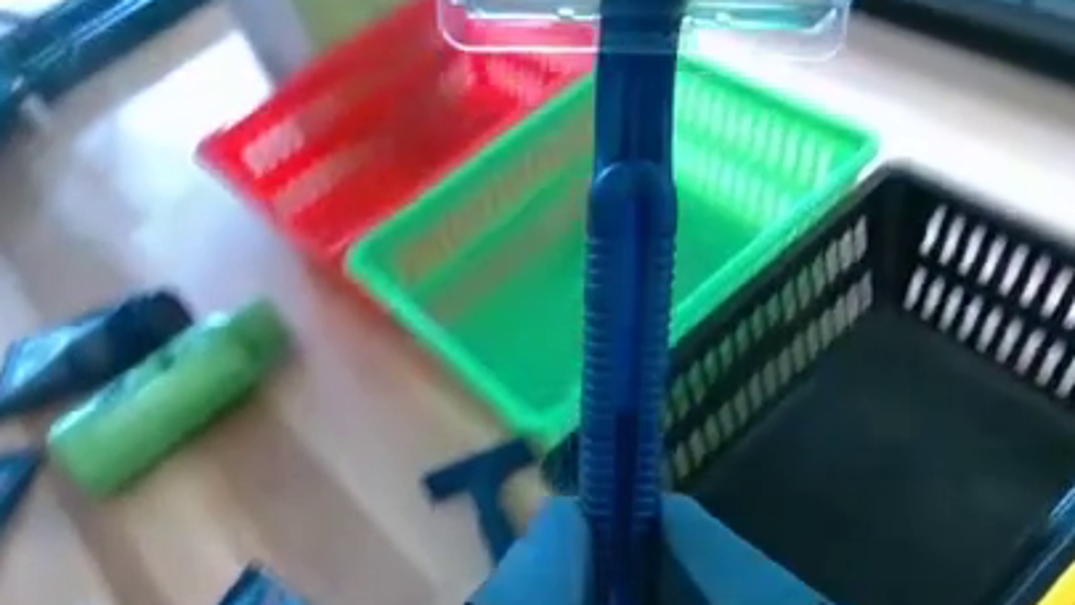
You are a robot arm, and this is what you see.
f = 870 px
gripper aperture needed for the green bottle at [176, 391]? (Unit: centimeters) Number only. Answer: 3.3
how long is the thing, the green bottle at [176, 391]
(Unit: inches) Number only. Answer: 3.7
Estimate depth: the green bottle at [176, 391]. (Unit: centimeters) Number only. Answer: 32.9
